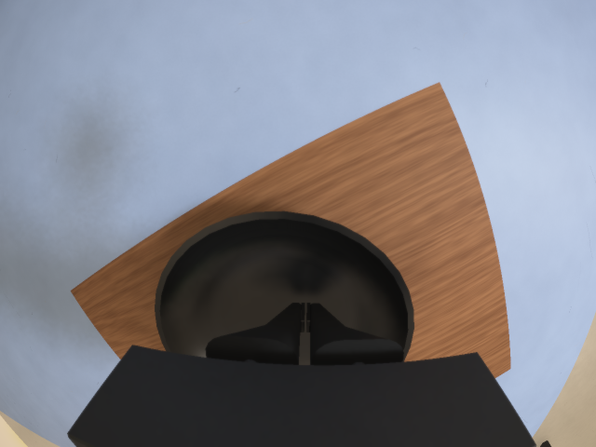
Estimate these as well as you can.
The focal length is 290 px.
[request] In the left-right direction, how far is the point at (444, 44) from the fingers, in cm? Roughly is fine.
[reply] The sideways correction needed to align the end effector with the point at (444, 44) is 7 cm to the right.
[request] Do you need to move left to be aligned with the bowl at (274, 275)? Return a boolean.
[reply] True
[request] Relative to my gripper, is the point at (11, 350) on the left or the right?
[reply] To reach the point at (11, 350), the hand has to go left.
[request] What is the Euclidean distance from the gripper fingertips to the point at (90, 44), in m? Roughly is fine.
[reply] The Euclidean distance from the gripper fingertips to the point at (90, 44) is 0.19 m.
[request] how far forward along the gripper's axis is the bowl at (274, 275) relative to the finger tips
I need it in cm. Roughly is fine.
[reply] In the gripper's forward direction, the gap from the tips to the bowl at (274, 275) measures 1 cm.
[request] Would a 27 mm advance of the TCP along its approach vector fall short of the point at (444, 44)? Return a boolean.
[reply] False
